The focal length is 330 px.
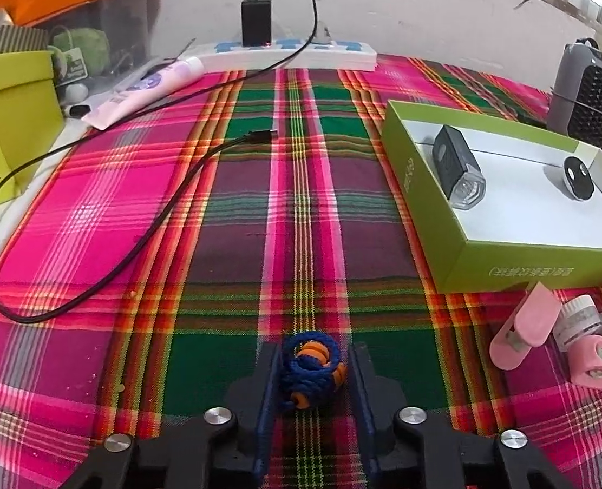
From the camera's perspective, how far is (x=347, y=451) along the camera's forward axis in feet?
0.33

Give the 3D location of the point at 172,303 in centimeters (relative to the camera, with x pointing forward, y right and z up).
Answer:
(14.1, -5.8, -2.6)

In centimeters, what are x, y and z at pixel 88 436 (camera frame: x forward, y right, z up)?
(9.6, -8.5, -7.3)

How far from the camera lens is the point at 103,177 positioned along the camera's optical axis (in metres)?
0.21

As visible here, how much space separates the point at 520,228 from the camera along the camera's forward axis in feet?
0.59

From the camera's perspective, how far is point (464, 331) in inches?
5.19

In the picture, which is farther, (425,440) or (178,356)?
(178,356)

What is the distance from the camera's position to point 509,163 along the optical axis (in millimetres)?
234

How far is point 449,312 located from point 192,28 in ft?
1.90

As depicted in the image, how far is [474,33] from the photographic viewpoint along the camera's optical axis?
18.46 inches

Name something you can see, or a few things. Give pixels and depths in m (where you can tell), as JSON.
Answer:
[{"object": "black charger cable", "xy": [162, 217]}, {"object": "white power strip", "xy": [340, 60], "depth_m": 0.367}]

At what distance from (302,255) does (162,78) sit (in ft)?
0.87

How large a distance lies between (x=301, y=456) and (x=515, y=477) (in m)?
0.07

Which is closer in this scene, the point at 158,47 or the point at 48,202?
the point at 48,202

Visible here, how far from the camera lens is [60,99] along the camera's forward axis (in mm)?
329

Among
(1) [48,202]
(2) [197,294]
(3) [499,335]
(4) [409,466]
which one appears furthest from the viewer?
(1) [48,202]

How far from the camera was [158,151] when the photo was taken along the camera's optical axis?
0.23 metres

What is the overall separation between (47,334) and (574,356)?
251 millimetres
